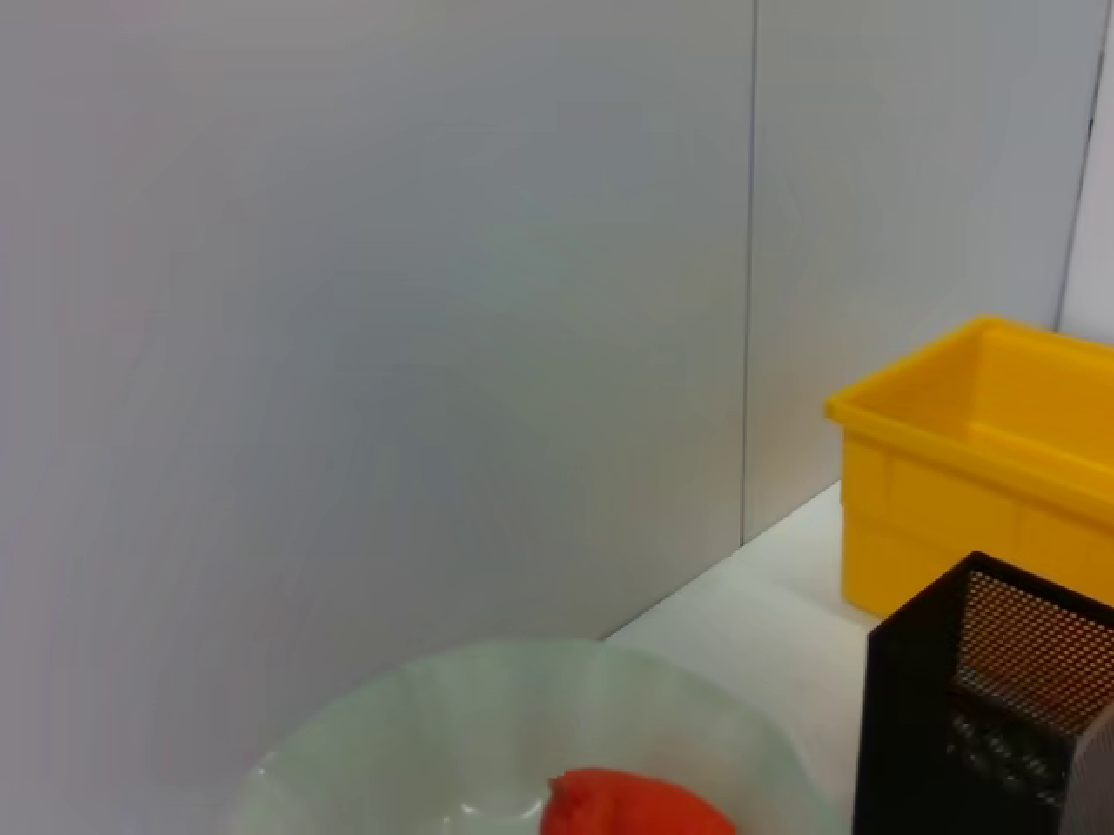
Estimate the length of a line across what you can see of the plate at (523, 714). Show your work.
Real size ≈ 18.7 cm
Edge pixels: (288, 737), (785, 737)
Size in the image = 785 − 288 = 497 px
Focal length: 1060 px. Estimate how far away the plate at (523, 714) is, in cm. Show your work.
Distance from the camera = focal length × real size / size in the image = 1060 × 18.7 / 497 = 39.9 cm
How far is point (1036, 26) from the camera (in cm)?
66.0
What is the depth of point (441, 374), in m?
0.405
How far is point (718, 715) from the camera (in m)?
0.416
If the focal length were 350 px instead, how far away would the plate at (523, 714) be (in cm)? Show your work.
Distance from the camera = focal length × real size / size in the image = 350 × 18.7 / 497 = 13.2 cm
